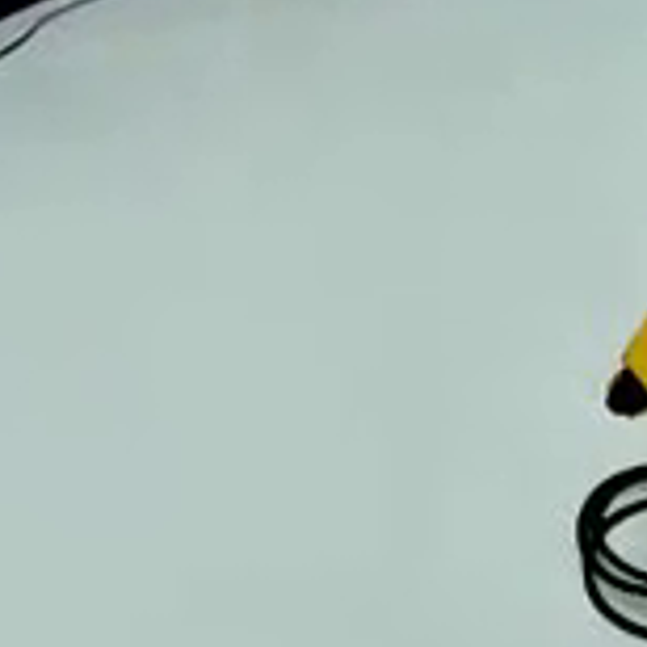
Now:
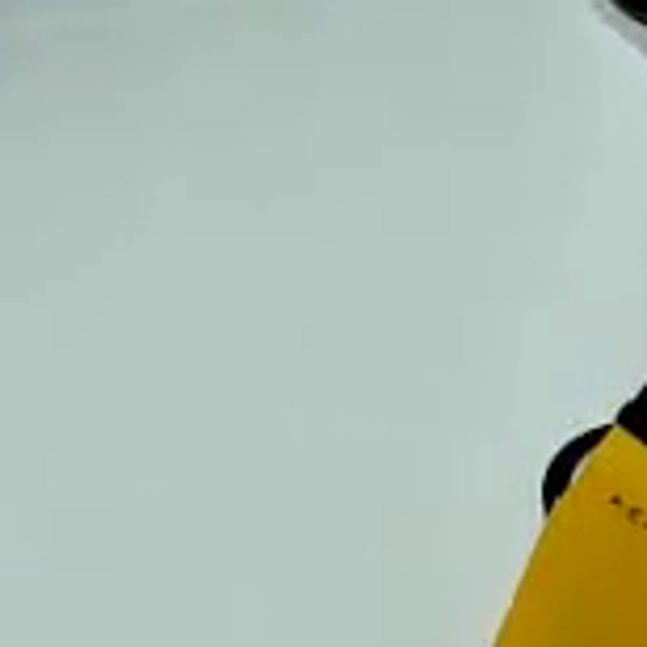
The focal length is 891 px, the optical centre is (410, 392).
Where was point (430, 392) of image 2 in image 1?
[478, 417]
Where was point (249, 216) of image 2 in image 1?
[320, 241]
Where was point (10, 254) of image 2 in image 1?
[91, 266]
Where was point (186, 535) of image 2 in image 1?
[244, 537]
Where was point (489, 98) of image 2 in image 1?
[555, 136]
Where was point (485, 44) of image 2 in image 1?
[555, 81]
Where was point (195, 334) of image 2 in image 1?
[263, 351]
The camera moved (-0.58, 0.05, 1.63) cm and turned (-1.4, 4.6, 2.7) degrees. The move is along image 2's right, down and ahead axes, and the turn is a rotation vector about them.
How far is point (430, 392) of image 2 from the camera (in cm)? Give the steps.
In image 1: (478, 417)
Lens distortion: small
Corrected for the turn = (478, 417) rotated by (1.4, -4.6, -2.7) degrees = (407, 394)
Parallax in x = 407 - 430 = -23 px
Pixels from centre = 407 - 410 = -3 px
Depth = (focal length * move right - pixels from centre * move ahead) / parallax = (891 * (-0.58) - (-3) * 1.63) / (-23) = (-516.78 - (-4.89)) / (-23) = -511.89 / (-23) = 22.3 cm
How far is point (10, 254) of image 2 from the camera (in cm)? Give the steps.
In image 1: (91, 266)
Lens distortion: too large to triangulate
Depth by eye ≈ 33.5 cm
